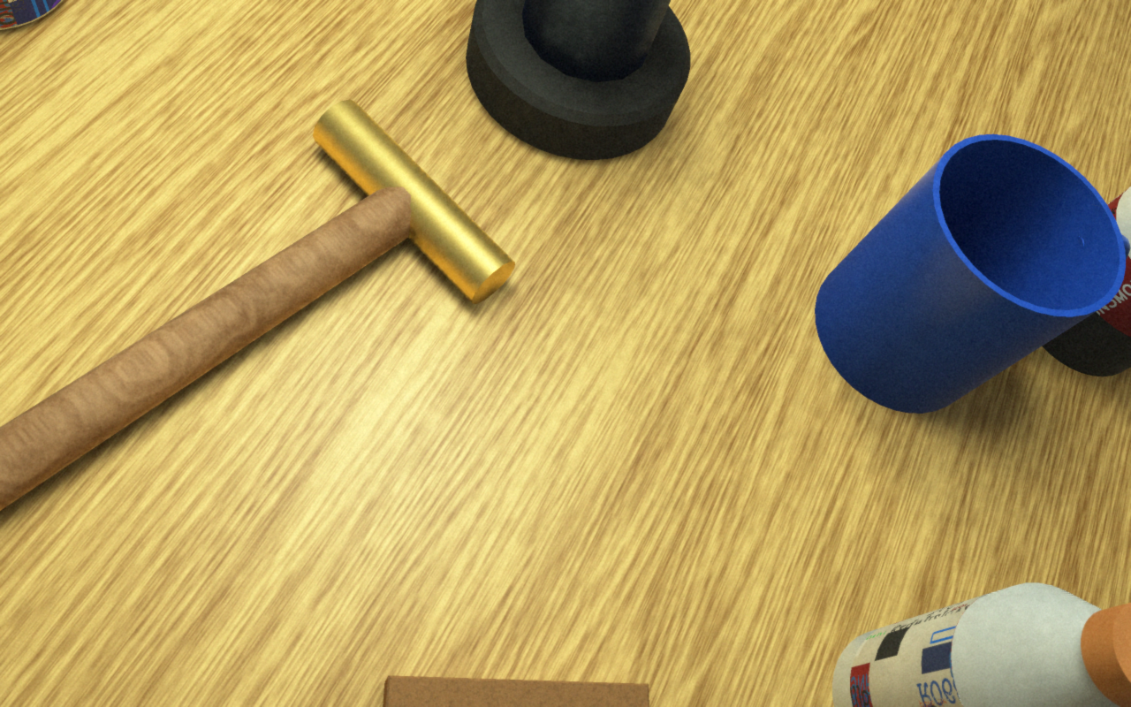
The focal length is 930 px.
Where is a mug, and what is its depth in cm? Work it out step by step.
Position in the image: (938, 305)
Edge pixels: (909, 190), (1018, 360)
Span in the image = √((1018 - 909)² + (360 - 190)²) = 202 px
True span ≈ 8.8 cm
Distance = focal length · true span / span in the image = 930 · 8.8 / 202 = 40.5 cm
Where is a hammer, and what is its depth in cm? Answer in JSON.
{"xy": [261, 300], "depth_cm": 37.9}
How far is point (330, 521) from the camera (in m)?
0.371
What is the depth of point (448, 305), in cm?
42.6
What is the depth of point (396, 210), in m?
0.412
